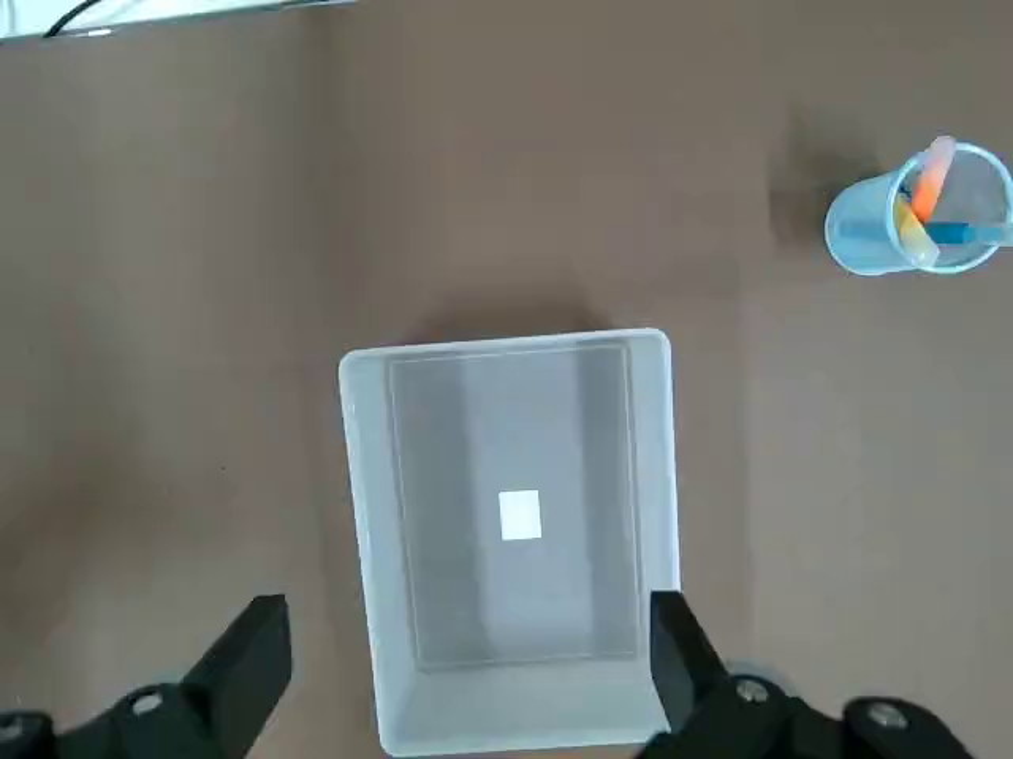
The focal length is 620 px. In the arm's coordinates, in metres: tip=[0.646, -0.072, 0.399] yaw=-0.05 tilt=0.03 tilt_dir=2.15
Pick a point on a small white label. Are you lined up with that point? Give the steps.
Small white label: pixel (518, 505)
Going straight down, the gripper lands at: (509, 405)
Offset right in the picture ~ 0.006 m
Offset up in the picture ~ -0.090 m
Picture right, in the arm's axes = (cos(yaw), sin(yaw)) = (cos(-0.05), sin(-0.05)) = (0.999, -0.050)
Picture up, in the arm's axes = (-sin(yaw), cos(yaw)) = (0.050, 0.999)
Move = offset right * picture right + offset up * picture up = 0.006 * (0.999, -0.050) + (-0.090) * (0.050, 0.999) = (0.001, -0.090) m
Target = tip + move = (0.646, -0.072) + (0.001, -0.090) = (0.647, -0.162) m
Length of the move = sqrt(0.001**2 + (-0.090)**2) = 0.090 m
Lined up (within 0.02 m)? 0.090 >= 0.02, so no
